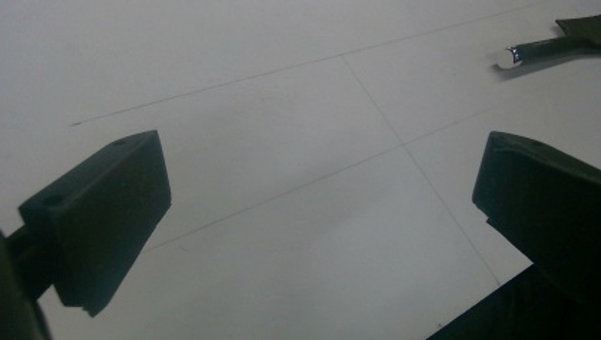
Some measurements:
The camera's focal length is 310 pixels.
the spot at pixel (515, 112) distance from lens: 26.1cm
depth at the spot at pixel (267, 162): 20.1cm
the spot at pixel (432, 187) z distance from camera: 21.5cm
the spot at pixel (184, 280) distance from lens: 16.1cm
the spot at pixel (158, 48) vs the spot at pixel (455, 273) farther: The spot at pixel (158, 48)
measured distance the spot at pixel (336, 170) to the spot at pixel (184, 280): 11.2cm
